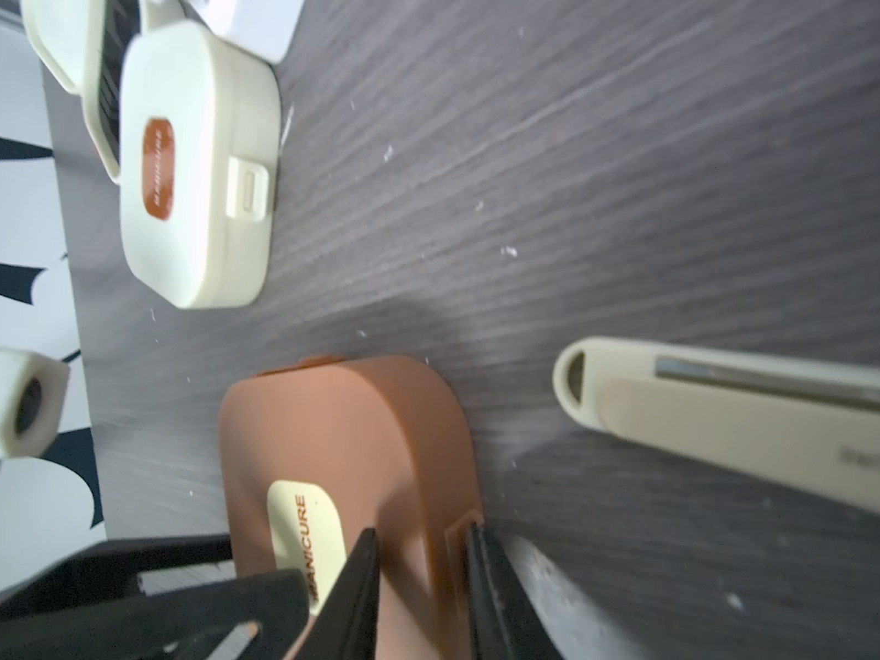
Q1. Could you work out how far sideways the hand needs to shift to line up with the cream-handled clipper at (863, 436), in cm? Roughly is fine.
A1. 6 right

